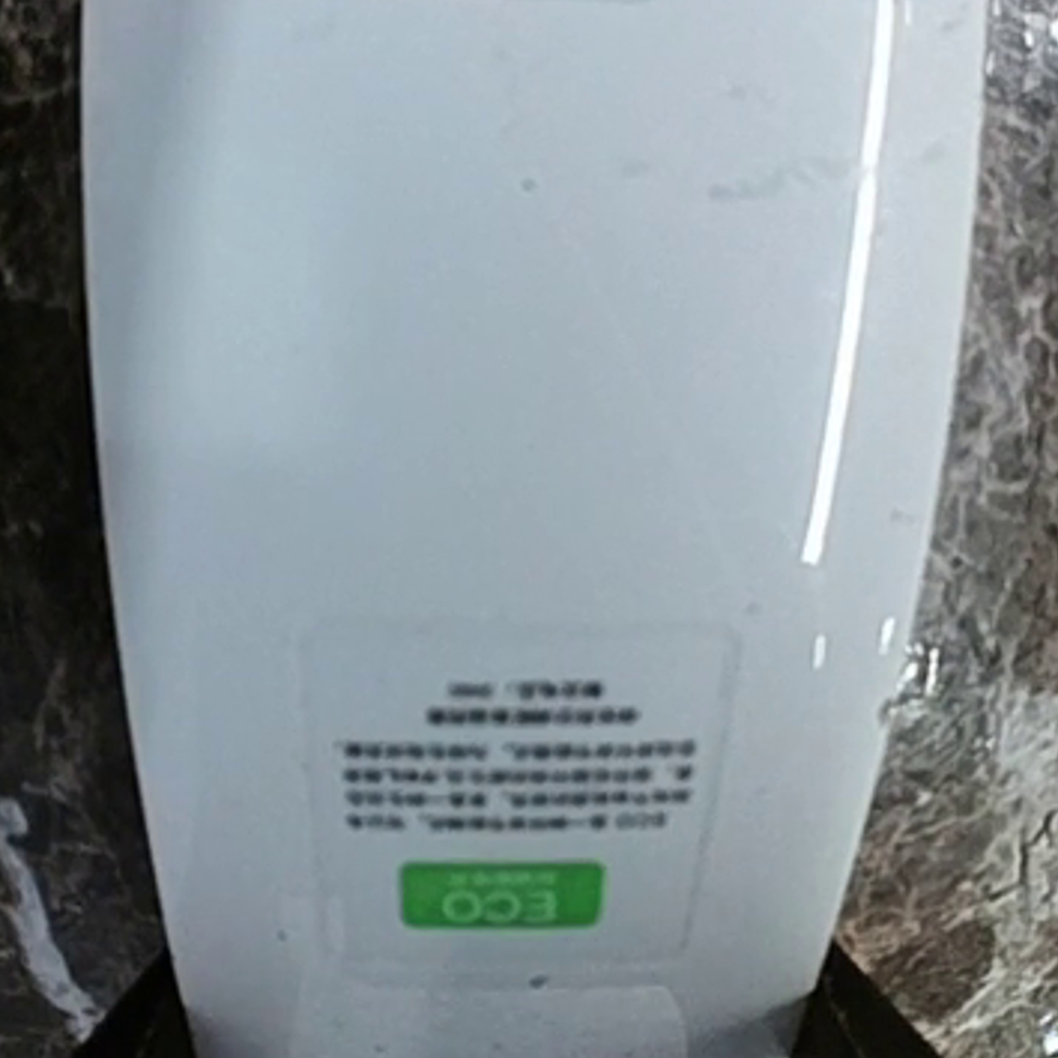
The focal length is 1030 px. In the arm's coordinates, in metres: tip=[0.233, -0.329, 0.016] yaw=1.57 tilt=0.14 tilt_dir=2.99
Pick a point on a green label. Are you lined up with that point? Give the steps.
Green label: pixel (443, 895)
Spot straight below the gripper: (498, 986)
Offset right in the picture ≈ -0.004 m
Offset up in the picture ≈ 0.027 m
Picture right, in the arm's axes = (cos(yaw), sin(yaw)) = (cos(1.57), sin(1.57)) = (0.001, 1.000)
Picture up, in the arm's axes = (-sin(yaw), cos(yaw)) = (-1.000, 0.001)
Move = offset right * picture right + offset up * picture up = -0.004 * (0.001, 1.000) + 0.027 * (-1.000, 0.001) = (-0.027, -0.004) m
New position = tip + move = (0.233, -0.329) + (-0.027, -0.004) = (0.206, -0.333) m
Length of the move = sqrt((-0.027)^2 + (-0.004)^2) = 0.027 m
Lined up (within 0.02 m)? 0.027 >= 0.02, so no
